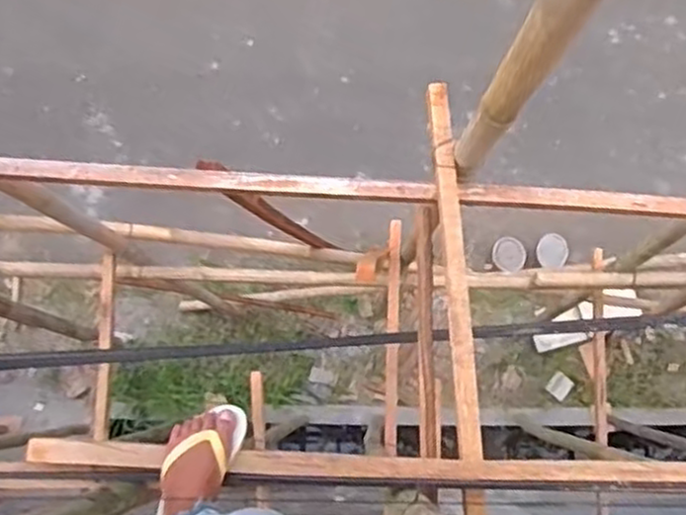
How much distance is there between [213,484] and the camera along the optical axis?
1.374m

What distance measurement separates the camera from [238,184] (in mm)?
1817

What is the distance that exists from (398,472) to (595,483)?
355 mm

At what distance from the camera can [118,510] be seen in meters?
1.305

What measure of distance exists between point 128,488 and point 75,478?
0.100 meters

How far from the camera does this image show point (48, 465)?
1440 mm

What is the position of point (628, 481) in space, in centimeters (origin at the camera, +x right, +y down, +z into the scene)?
(52.1, 40.9, 134.5)

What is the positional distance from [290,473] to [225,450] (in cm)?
12.4

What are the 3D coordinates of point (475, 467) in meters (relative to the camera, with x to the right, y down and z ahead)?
(0.245, 0.384, 1.372)

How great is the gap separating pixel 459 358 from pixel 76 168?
103.6cm

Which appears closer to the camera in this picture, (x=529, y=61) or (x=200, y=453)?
(x=529, y=61)

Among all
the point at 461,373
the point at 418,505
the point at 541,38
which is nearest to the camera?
the point at 541,38

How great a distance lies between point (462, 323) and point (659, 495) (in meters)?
0.501

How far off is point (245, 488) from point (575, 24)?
3.249ft

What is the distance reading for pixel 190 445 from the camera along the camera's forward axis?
1381 mm

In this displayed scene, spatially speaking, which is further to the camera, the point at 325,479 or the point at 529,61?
the point at 325,479

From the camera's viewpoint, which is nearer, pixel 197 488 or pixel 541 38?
pixel 541 38

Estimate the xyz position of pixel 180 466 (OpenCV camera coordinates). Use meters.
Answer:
(-0.289, 0.372, 1.376)

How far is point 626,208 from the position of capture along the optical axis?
1802mm

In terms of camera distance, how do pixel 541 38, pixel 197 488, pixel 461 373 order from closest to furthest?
pixel 541 38 → pixel 197 488 → pixel 461 373

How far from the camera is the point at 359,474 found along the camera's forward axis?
139.7 cm

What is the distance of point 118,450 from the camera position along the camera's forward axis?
1477mm

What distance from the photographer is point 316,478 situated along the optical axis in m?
1.390
